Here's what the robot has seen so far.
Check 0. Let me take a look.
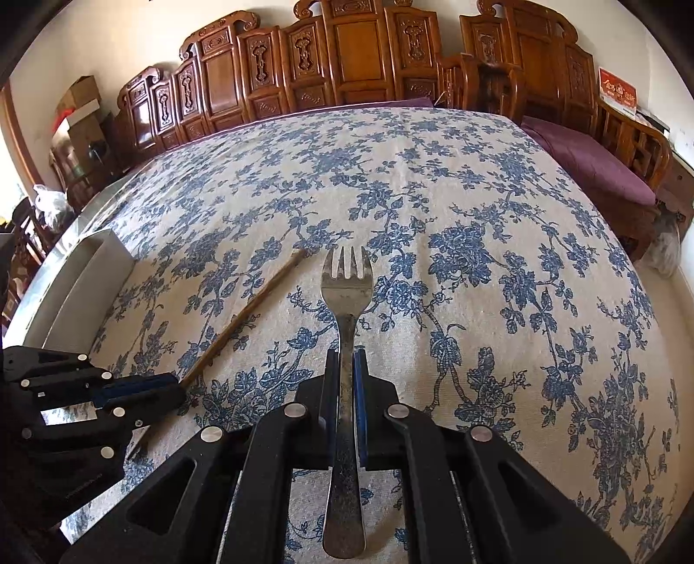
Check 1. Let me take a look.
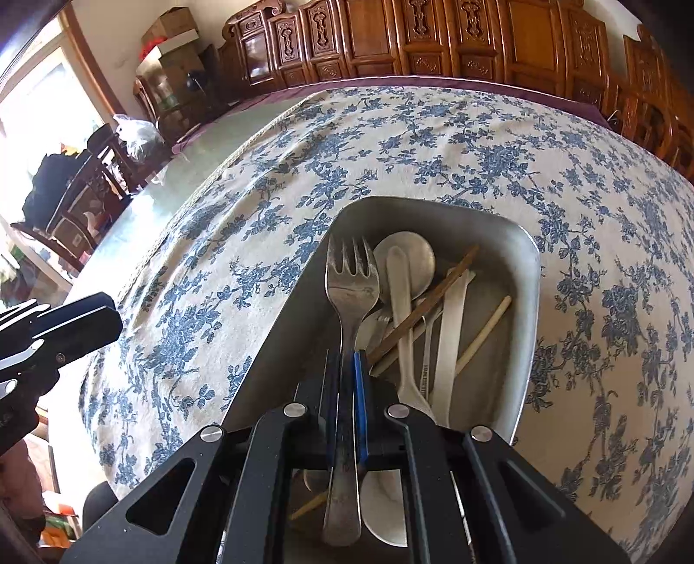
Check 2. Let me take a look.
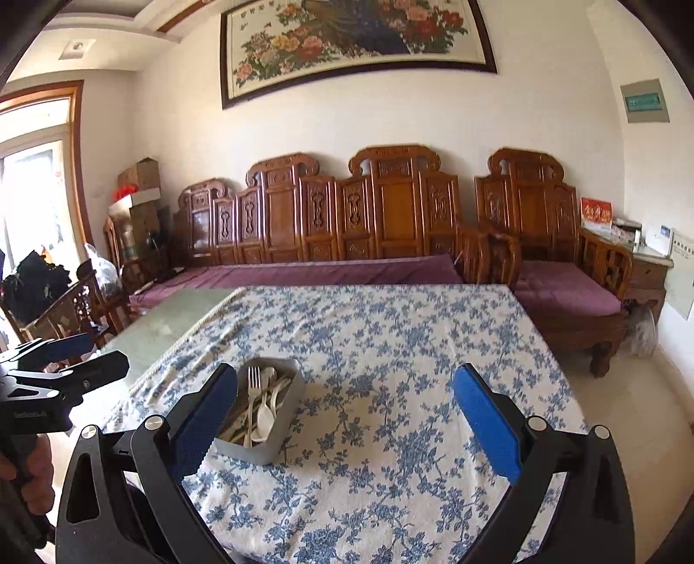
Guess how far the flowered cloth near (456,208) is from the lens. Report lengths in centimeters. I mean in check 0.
21.3
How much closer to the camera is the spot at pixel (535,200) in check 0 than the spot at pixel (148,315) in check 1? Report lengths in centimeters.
3.3
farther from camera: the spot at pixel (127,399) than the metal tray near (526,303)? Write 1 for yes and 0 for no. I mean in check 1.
1
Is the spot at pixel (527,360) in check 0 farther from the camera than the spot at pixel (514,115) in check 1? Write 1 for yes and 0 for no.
0
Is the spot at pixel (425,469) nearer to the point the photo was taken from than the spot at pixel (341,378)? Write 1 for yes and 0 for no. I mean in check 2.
1
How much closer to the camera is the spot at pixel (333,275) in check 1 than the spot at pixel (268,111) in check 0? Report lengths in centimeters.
88.9
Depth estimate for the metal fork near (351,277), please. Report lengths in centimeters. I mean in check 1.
13.7
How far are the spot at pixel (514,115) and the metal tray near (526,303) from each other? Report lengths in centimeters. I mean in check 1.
38.1
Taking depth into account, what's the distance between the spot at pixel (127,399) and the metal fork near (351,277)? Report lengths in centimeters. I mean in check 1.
26.5
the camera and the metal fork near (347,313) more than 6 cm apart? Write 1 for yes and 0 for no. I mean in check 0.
1
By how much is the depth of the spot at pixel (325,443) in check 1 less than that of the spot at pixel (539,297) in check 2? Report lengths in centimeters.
76.9
